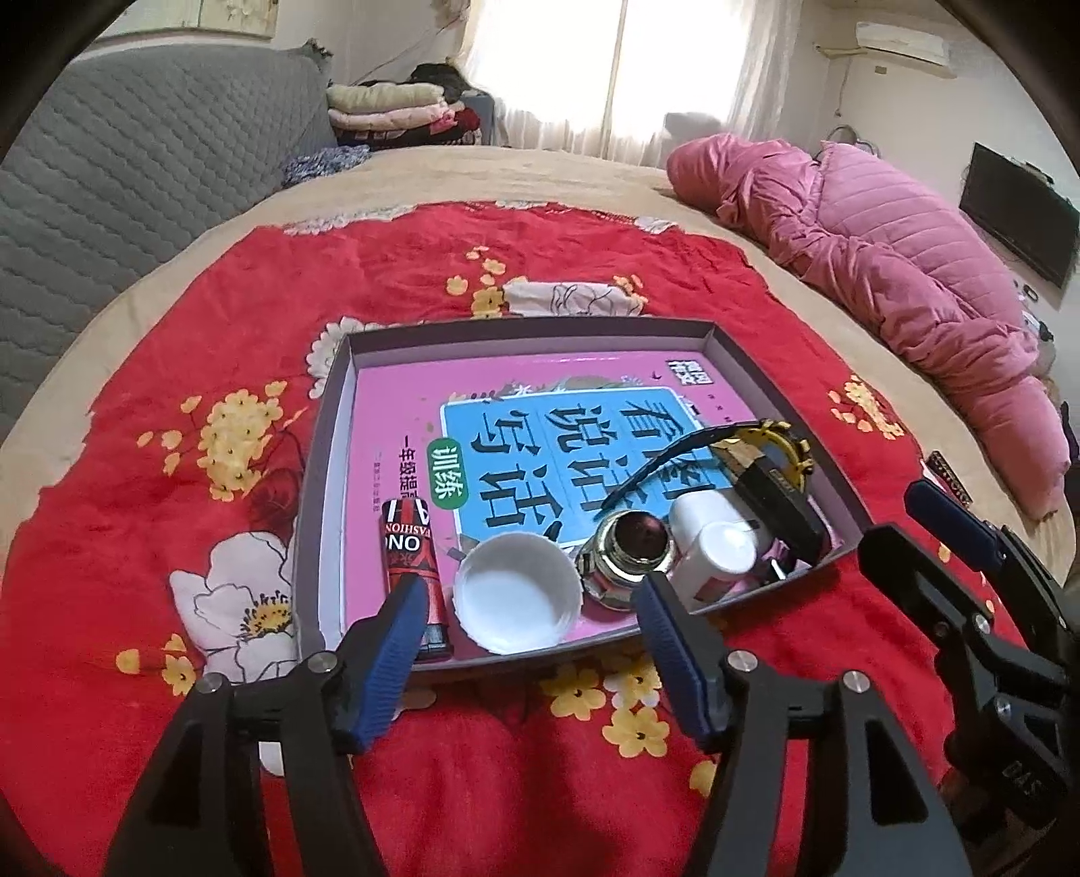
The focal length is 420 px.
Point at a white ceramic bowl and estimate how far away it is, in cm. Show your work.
Position in the image: (517, 594)
Opposite edges: (453, 604), (580, 581)
Size in the image = sqrt((580 - 453)**2 + (604 - 581)**2) = 129 px
Real size ~ 5.1 cm
Distance = focal length * real size / size in the image = 420 * 5.1 / 129 = 16.6 cm
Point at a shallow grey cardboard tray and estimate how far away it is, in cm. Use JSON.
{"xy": [331, 432], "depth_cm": 21.6}
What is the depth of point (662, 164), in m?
2.144
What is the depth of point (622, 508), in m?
0.220
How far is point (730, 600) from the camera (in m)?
0.154
